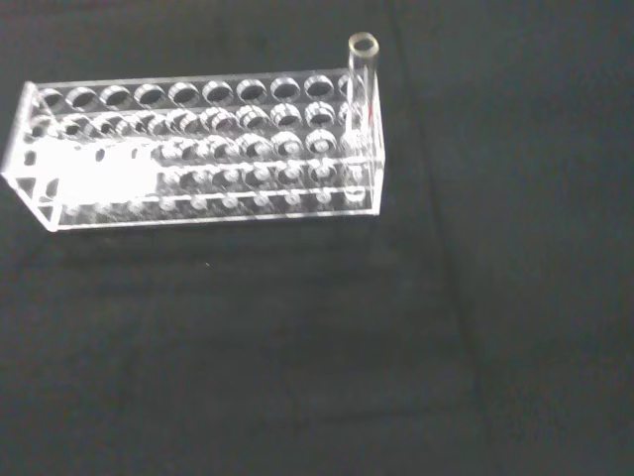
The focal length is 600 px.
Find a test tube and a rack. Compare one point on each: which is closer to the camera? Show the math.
Test tube: pixel (362, 89), depth ≈ 40.9 cm
Rack: pixel (199, 149), depth ≈ 45.0 cm
Depths: 40.9 < 45.0
Answer: test tube
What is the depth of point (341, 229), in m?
0.45
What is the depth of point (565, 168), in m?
0.47
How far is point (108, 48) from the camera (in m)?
0.55
